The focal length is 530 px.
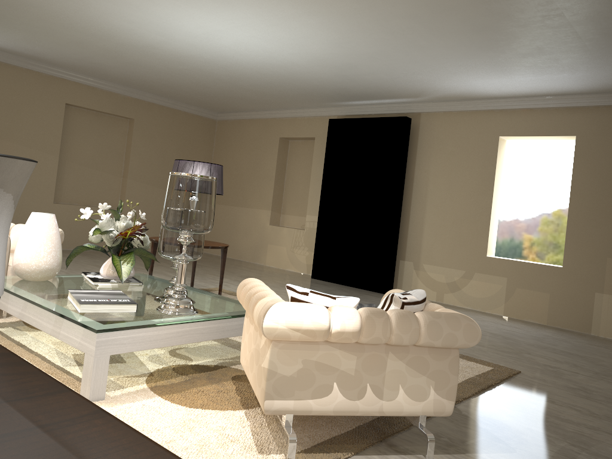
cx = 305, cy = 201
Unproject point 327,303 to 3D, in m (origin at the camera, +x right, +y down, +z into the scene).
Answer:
(0.08, 0.38, 1.97)

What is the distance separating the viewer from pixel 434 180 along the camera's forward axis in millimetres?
6321

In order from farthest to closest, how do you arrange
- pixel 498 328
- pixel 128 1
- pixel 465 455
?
1. pixel 498 328
2. pixel 128 1
3. pixel 465 455

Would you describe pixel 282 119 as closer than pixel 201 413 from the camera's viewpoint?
No

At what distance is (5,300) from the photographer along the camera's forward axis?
2707 mm

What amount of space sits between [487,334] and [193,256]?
2.88 m

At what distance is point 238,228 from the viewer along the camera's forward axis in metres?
8.40

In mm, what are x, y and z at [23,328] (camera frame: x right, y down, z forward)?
(-1648, 741, 3081)

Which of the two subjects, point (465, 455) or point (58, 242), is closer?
point (465, 455)

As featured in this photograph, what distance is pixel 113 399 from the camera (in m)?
2.19

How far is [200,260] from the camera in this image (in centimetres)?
761

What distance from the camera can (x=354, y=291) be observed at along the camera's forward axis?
627 centimetres

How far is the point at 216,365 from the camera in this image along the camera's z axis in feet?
9.18

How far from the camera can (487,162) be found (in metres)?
5.92

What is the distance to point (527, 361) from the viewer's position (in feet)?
12.2

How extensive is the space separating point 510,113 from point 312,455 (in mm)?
4868

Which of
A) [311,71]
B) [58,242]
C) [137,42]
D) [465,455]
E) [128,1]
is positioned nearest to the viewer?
[465,455]

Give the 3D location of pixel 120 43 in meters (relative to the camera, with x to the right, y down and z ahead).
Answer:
(-1.90, -1.61, 5.42)

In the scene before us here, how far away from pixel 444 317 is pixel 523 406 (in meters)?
1.15

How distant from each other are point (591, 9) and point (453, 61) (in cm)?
146

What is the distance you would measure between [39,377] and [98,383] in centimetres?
221

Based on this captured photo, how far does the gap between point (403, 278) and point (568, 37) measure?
11.3ft

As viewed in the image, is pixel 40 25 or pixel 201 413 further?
pixel 40 25
